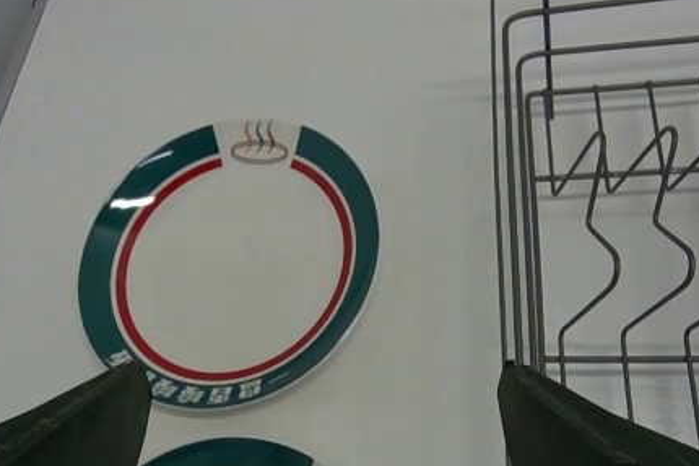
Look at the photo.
Relative to the gripper, how far over to the left or right is the flat green-banded white plate at x=230, y=268, in centimetres? Count right as positive.
=> -6.8
Work out how far the flat green-banded white plate at x=230, y=268 is from the camera's viewpoint. (Unit: centimetres)
=> 40.9
